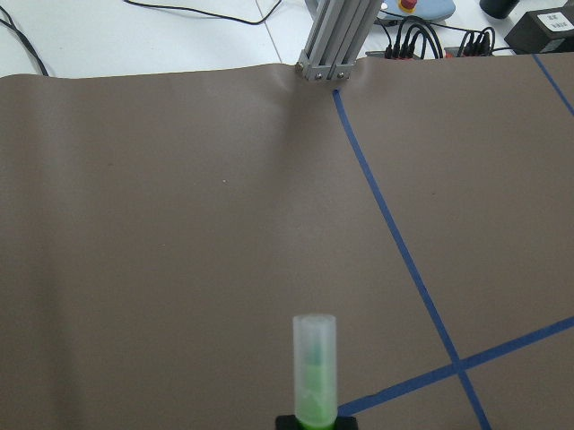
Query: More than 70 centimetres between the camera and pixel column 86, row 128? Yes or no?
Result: no
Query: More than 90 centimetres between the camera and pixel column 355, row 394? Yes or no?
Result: no
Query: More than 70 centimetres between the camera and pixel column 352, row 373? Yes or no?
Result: no
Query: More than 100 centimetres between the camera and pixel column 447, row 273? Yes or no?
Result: no
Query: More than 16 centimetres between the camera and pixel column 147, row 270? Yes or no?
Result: yes
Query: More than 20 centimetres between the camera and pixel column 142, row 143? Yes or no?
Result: yes
